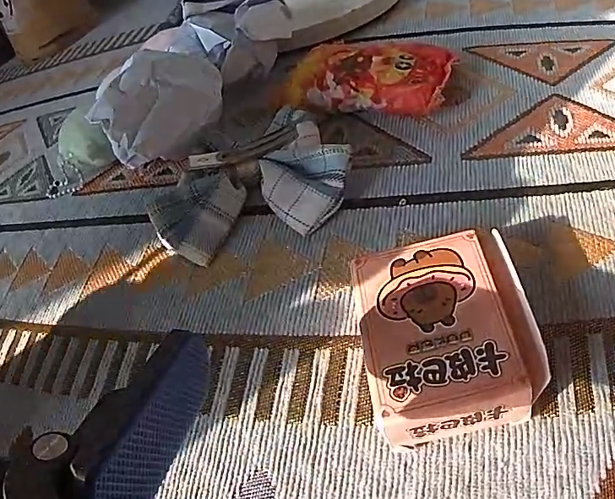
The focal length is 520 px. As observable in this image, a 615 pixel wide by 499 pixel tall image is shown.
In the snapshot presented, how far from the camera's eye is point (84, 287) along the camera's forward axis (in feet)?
0.707

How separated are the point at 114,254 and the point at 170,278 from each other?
0.037m

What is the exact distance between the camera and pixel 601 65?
0.709 ft

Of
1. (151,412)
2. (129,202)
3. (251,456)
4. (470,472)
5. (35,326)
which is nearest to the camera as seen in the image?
(151,412)

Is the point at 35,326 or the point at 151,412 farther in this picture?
the point at 35,326

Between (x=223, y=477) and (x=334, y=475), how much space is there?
3.4 centimetres

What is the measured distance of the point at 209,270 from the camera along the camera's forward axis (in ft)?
0.661

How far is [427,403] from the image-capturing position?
4.88 inches

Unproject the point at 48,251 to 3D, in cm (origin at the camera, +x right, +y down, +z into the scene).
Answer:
(-13.1, 0.4, 23.9)

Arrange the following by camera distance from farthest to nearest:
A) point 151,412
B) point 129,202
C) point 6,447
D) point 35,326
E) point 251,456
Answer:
point 129,202 > point 35,326 > point 6,447 > point 251,456 > point 151,412

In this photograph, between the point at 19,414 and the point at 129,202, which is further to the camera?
the point at 129,202

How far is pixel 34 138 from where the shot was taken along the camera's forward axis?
0.325 m

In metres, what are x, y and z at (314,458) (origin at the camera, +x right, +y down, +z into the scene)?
(0.000, 0.061, 0.143)

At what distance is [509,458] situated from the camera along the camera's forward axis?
12.6 cm

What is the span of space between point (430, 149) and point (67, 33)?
0.382 metres

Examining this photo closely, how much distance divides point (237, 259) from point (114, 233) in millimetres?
71

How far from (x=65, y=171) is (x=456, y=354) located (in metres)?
0.246

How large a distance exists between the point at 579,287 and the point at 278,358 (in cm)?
10.0

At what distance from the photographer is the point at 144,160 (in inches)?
9.48

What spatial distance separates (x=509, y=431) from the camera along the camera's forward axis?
0.131 metres

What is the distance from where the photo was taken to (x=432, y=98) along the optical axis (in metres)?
0.209

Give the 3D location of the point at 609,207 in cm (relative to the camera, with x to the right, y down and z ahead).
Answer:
(10.8, -1.4, 16.5)

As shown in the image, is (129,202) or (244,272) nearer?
(244,272)
